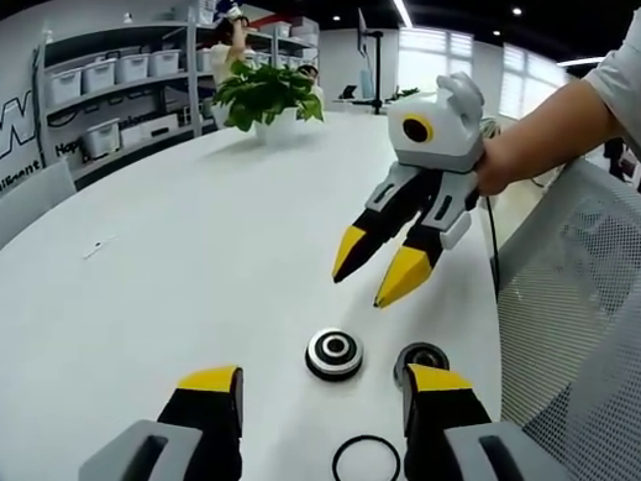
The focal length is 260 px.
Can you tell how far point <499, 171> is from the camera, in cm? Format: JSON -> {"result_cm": 21}
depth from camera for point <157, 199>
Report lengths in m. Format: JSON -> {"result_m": 0.49}
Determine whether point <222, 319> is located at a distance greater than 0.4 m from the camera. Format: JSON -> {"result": false}
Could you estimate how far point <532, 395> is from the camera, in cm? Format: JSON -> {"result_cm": 14}
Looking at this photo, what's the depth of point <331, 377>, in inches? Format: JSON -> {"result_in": 7}
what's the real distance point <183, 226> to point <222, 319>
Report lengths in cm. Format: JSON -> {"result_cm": 22}
